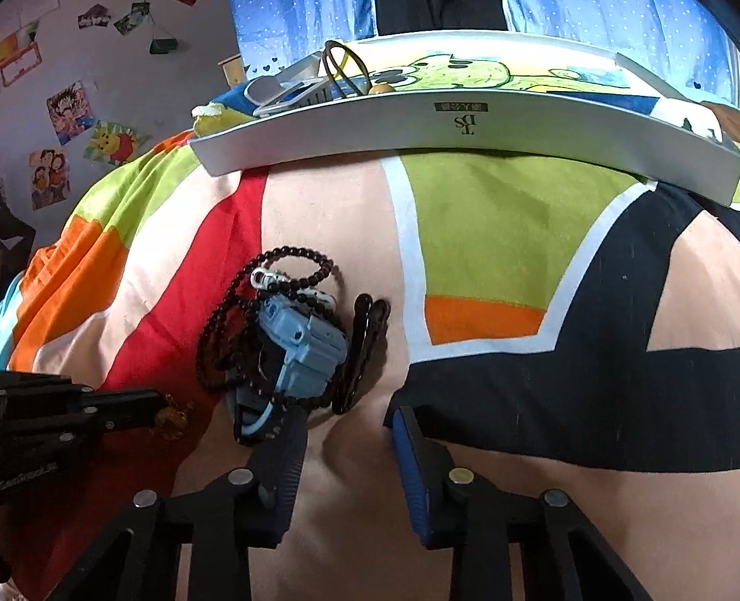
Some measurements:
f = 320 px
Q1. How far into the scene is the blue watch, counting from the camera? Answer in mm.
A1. 126 millimeters

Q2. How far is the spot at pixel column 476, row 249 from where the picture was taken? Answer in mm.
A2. 131 millimeters

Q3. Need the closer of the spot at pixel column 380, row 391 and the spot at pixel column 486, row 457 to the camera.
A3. the spot at pixel column 486, row 457

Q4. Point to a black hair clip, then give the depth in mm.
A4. column 363, row 352, 145 millimeters

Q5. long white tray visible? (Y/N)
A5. Y

